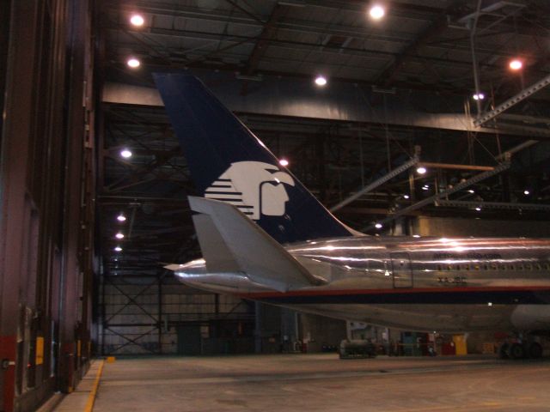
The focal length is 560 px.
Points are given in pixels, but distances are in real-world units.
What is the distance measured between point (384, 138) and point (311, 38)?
28.8 feet

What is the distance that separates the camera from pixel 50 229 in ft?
34.4

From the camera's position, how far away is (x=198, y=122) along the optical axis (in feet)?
52.7

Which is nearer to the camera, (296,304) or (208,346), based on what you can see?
(296,304)

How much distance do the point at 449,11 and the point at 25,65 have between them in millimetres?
16035

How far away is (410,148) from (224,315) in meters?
41.9

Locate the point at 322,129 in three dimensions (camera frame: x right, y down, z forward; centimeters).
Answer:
(247, -399, 2894)

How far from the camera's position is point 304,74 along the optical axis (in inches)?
941

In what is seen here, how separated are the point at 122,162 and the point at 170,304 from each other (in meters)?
42.3

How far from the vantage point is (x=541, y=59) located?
22938mm

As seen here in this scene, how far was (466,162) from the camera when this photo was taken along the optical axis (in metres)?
31.4

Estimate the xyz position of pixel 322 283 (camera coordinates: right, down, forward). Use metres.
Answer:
(1.33, 2.17, 15.56)

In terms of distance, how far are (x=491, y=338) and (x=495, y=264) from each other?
16.9 meters

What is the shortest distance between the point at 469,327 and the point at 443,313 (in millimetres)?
1385

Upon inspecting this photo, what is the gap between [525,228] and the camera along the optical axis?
37219 millimetres

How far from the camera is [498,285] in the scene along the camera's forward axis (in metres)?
17.5

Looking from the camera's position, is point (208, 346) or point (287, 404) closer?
point (287, 404)

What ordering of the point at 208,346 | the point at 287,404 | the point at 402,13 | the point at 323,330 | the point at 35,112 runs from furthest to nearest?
the point at 208,346 → the point at 323,330 → the point at 402,13 → the point at 287,404 → the point at 35,112

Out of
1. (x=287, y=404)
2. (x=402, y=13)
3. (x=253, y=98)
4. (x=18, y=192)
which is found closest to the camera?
(x=18, y=192)

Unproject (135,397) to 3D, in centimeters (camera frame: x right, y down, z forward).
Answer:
(-292, 401, 1167)

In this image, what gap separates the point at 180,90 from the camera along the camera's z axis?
1596 cm

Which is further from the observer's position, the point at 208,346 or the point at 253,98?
the point at 208,346

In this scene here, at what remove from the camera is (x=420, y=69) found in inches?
960
